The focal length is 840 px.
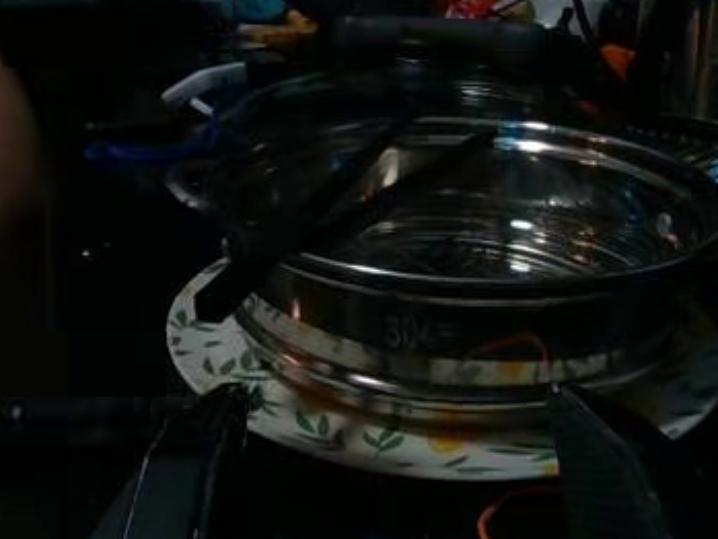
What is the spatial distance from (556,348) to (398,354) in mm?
43

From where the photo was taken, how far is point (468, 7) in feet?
2.489

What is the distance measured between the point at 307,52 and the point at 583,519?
819 millimetres

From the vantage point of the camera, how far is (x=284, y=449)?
0.240 metres

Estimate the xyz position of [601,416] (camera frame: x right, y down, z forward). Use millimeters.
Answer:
(28, 17, 97)

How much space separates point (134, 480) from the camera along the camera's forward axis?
0.273 feet

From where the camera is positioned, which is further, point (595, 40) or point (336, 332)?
point (595, 40)

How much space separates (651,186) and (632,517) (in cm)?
23.7

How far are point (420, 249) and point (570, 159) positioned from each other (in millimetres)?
70

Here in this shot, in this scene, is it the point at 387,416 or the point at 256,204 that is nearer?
the point at 387,416

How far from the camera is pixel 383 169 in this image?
12.70 inches

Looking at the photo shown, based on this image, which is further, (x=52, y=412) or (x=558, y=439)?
(x=52, y=412)

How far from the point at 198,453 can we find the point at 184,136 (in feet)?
1.650

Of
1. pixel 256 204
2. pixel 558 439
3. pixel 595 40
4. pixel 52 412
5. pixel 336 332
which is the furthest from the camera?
pixel 595 40

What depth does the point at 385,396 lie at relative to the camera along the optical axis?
0.769 feet

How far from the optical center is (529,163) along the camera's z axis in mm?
326

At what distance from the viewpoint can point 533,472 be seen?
212 millimetres

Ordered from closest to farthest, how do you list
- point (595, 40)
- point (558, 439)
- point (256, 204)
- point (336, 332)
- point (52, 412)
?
point (558, 439)
point (52, 412)
point (336, 332)
point (256, 204)
point (595, 40)

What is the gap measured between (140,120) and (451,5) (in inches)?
12.84

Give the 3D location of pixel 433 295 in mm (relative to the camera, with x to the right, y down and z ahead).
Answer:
(19, 7, 218)

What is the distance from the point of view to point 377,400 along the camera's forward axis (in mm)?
236

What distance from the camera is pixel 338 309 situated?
231 mm

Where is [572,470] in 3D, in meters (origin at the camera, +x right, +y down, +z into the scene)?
(0.026, 0.024, 0.101)
